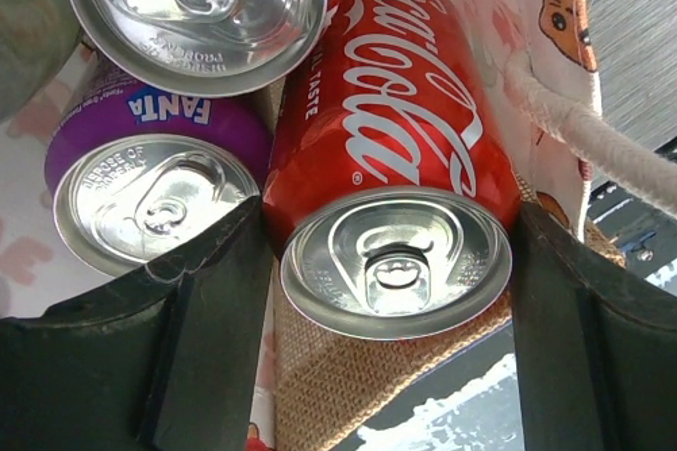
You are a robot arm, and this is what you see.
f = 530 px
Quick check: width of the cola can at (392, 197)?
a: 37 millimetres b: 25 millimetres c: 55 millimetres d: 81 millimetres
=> c
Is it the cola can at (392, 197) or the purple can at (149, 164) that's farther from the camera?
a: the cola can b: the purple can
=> b
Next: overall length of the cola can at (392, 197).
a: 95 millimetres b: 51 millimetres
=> a
